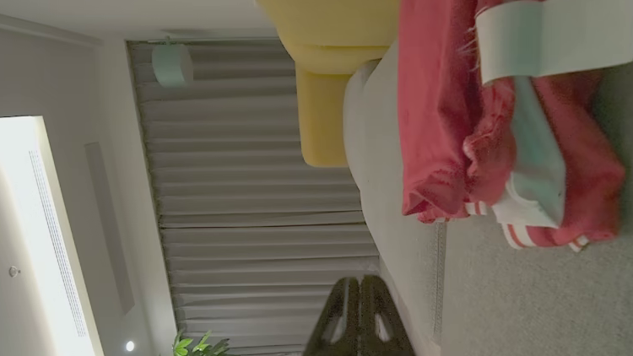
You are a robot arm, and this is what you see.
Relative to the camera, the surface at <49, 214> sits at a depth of 3.068 m.
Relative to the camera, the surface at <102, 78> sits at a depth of 3.655 m.
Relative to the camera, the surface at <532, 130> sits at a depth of 0.159 m.
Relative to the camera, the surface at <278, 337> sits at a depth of 4.030 m.
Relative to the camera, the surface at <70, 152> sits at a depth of 3.242 m.
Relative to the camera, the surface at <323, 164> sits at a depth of 3.002 m.
